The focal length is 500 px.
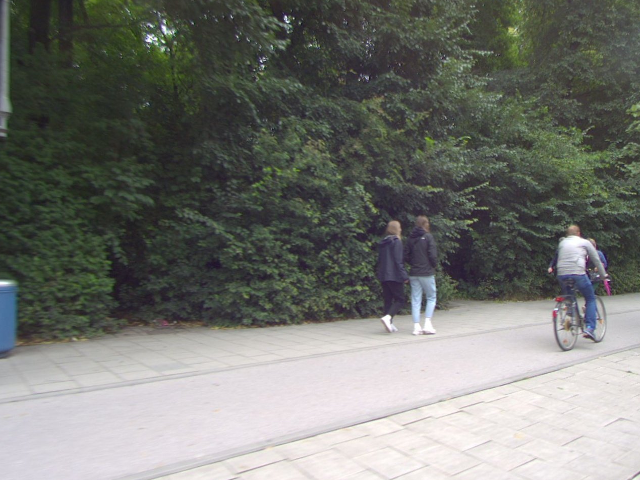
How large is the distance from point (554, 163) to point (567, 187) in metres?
0.77

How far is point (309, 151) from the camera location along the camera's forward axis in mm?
8665

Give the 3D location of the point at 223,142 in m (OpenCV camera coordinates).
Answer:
(-1.63, -1.59, 8.70)

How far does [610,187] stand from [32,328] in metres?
16.0

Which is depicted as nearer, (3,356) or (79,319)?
(3,356)

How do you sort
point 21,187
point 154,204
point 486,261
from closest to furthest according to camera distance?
point 21,187
point 154,204
point 486,261

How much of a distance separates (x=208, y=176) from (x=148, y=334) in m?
2.83

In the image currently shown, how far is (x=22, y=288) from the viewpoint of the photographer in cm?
682

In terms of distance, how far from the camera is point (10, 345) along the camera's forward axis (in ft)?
21.6

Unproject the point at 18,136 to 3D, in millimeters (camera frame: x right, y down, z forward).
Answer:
(-3978, -1306, 6934)

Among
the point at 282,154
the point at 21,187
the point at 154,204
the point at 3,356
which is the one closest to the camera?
the point at 3,356

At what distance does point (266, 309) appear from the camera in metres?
8.52

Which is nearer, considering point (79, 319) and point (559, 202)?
point (79, 319)

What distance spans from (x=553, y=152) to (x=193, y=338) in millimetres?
12014

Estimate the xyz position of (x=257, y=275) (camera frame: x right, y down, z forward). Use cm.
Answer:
(-105, 58, 854)

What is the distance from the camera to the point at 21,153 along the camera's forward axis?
23.0 ft

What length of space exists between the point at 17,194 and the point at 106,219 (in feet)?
4.74

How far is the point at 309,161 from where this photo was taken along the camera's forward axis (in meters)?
8.70

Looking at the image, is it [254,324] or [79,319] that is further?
[254,324]

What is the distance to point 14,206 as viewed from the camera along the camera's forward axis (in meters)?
7.15

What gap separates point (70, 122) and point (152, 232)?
1987mm

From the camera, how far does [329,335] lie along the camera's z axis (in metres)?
7.28

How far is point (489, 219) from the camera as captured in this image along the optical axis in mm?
13723
